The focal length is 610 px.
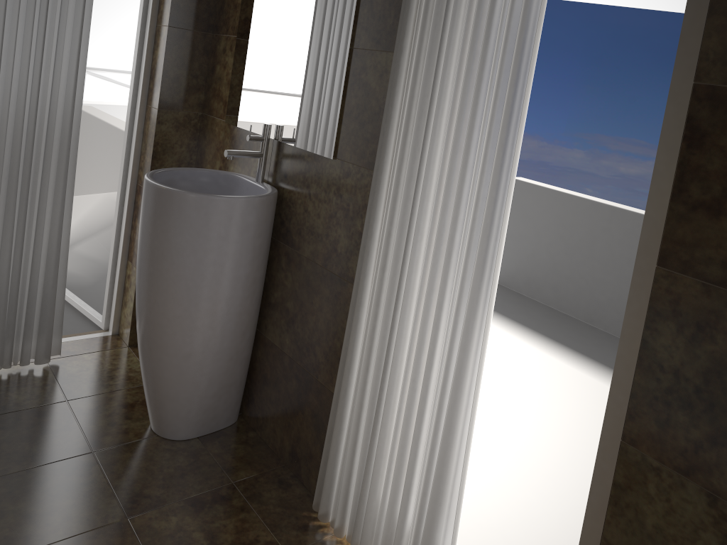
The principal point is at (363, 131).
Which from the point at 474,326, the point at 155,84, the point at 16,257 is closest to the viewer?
the point at 474,326

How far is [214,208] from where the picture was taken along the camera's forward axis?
1937 mm

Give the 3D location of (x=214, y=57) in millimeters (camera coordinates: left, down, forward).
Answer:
(653, -327, 2696)

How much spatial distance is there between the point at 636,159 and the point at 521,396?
13.2 metres

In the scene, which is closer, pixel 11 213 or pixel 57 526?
pixel 57 526

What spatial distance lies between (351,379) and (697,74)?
4.05 ft

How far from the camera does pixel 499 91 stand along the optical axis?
57.2 inches

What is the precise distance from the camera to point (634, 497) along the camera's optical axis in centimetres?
119

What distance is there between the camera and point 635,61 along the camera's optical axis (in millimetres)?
14602

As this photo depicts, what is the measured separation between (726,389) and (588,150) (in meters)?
14.7

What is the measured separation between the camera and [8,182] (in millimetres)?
2281

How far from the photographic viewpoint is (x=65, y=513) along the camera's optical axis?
173cm

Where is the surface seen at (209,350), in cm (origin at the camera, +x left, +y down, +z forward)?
(51, 73, 203)

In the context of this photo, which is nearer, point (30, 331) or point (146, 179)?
point (146, 179)

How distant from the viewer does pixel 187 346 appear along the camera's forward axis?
2.00m

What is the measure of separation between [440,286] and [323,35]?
0.94m

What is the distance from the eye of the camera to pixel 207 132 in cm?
270

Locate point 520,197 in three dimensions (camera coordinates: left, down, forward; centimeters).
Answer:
(-115, 48, 449)

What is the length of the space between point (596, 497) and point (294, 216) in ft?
3.96

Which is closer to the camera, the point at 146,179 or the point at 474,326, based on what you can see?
the point at 474,326

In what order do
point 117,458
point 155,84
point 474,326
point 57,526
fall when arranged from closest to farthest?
point 474,326 → point 57,526 → point 117,458 → point 155,84

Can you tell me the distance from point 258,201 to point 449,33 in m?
0.87

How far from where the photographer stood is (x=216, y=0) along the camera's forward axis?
2714 millimetres
